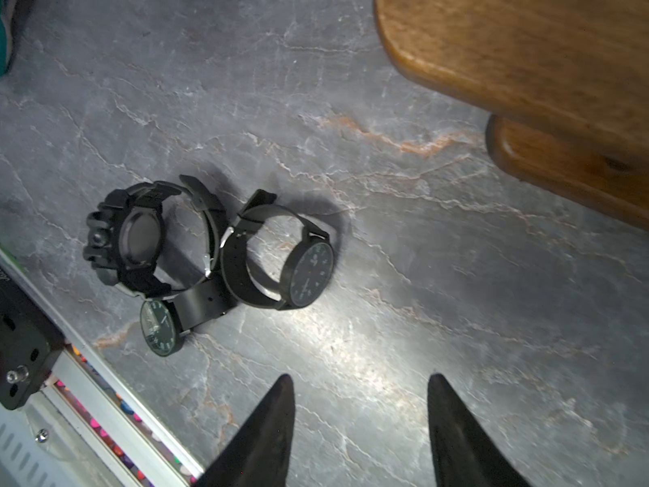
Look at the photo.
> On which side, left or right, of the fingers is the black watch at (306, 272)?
Left.
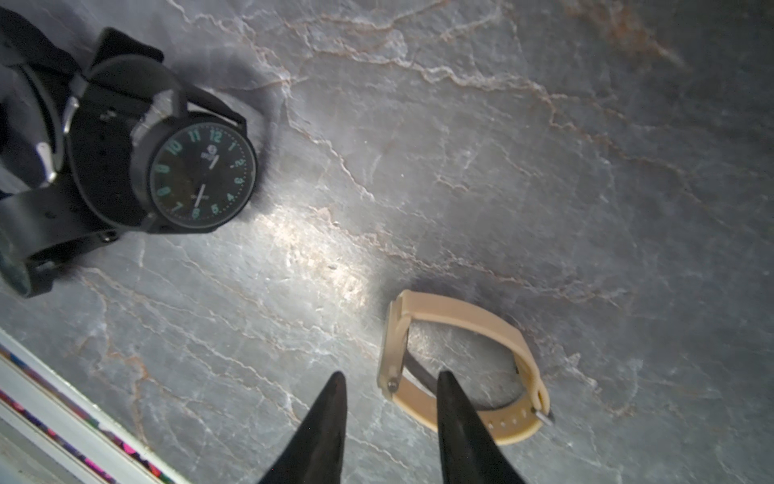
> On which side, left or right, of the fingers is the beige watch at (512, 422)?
Right.
